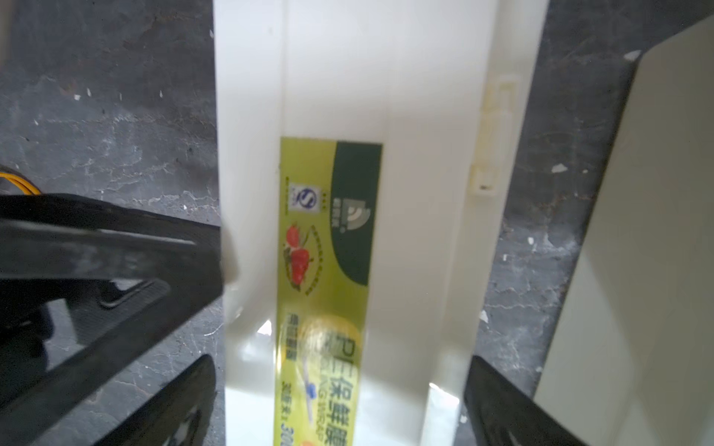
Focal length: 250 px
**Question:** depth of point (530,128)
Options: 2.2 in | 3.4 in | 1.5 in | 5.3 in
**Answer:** 5.3 in

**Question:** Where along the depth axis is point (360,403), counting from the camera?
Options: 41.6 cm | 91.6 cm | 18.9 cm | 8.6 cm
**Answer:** 8.6 cm

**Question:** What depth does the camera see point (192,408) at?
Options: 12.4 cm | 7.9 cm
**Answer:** 7.9 cm

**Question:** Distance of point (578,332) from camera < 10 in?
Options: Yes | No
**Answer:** Yes

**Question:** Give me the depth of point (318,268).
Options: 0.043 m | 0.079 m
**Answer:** 0.079 m

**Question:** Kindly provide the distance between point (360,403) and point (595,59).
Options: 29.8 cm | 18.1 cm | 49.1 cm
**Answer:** 18.1 cm

